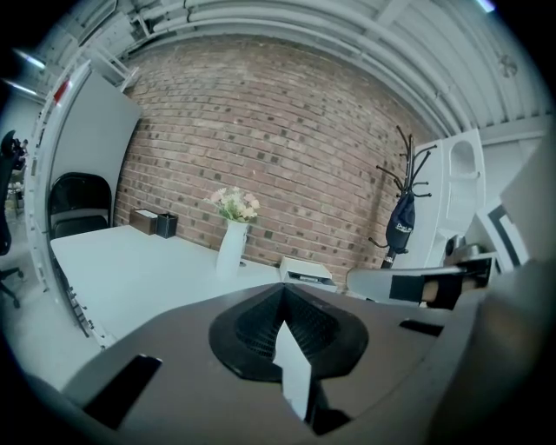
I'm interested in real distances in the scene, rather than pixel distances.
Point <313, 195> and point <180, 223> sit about 0.800m from each other.
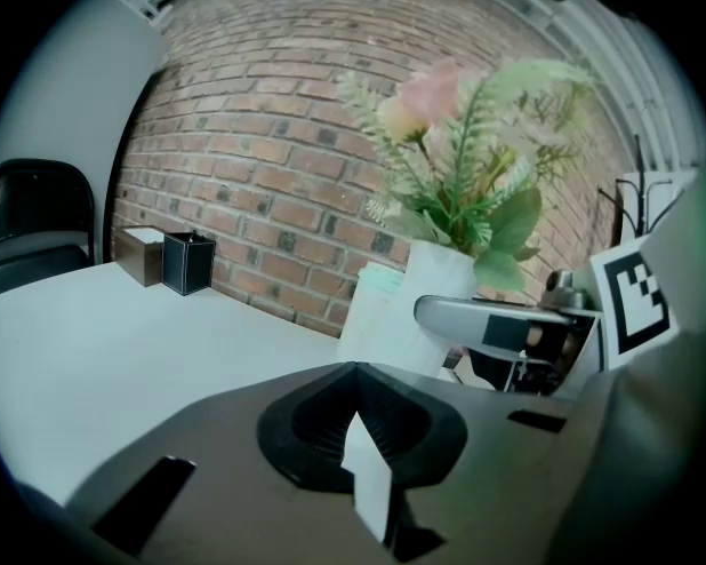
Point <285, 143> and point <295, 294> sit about 0.330m from each other.
